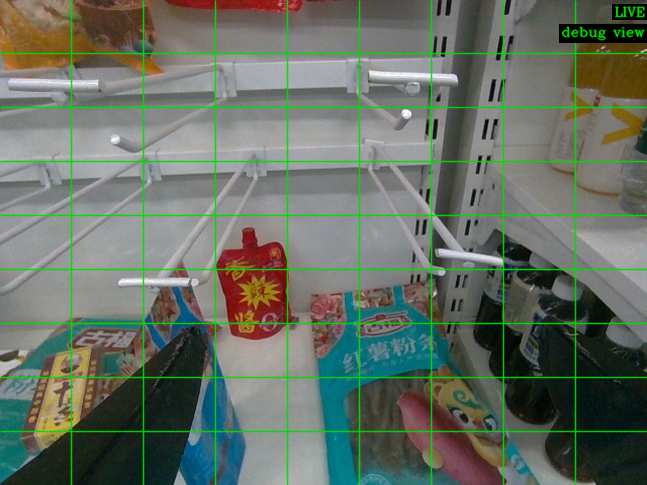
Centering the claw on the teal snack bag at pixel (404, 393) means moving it 74 mm right and 297 mm down.
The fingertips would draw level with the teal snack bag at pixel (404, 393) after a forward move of 234 mm.
